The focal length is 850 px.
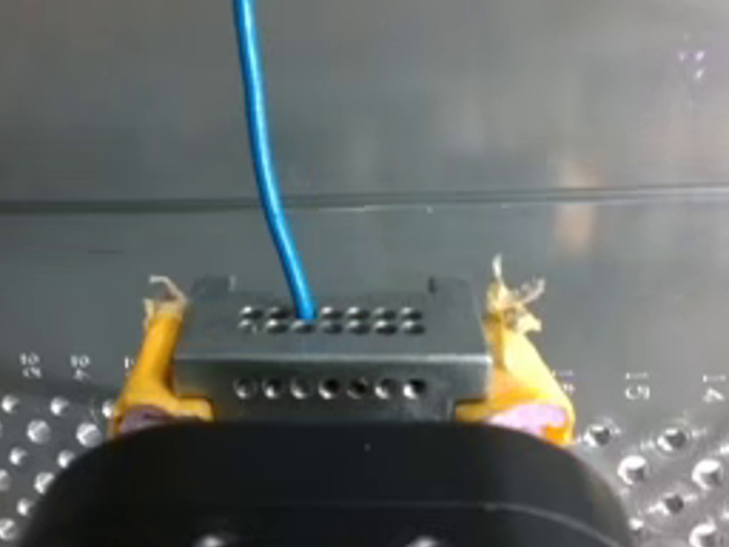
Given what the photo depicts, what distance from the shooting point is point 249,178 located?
26.3 cm

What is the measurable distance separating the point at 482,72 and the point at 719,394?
111mm

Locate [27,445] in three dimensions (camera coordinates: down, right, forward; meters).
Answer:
(0.063, -0.124, 0.308)

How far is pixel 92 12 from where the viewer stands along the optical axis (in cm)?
26.4

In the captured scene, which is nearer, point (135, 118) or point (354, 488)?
point (354, 488)

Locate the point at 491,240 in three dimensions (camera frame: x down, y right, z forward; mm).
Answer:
(-9, 37, 248)

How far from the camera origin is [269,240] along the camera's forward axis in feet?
0.873

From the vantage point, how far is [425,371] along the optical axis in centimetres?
11.4

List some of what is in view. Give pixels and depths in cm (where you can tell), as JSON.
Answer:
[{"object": "grey connector", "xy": [326, 337], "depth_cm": 11.8}, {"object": "blue cable", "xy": [260, 115]}]

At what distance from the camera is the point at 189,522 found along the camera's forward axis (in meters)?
0.075

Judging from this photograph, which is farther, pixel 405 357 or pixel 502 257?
pixel 502 257

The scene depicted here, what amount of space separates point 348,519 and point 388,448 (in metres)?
0.010

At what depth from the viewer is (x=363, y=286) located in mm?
263

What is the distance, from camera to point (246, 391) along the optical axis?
0.383 feet

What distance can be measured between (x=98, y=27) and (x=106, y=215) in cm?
5.9

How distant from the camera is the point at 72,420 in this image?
300 mm

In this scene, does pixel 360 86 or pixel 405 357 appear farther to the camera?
pixel 360 86

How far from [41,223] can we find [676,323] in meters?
0.203
